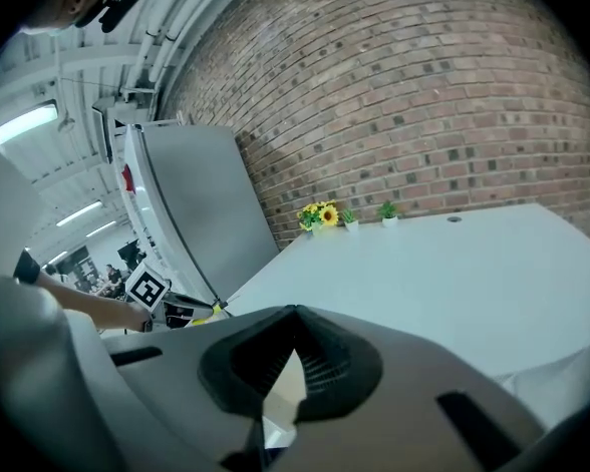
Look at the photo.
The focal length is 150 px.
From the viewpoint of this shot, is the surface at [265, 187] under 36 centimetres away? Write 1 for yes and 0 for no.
0
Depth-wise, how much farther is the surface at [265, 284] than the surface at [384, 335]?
44.1 centimetres
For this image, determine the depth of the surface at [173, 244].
48.4 centimetres
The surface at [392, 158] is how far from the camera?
49.6 centimetres
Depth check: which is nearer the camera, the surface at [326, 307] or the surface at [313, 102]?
the surface at [326, 307]
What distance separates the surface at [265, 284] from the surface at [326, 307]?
25.1 centimetres
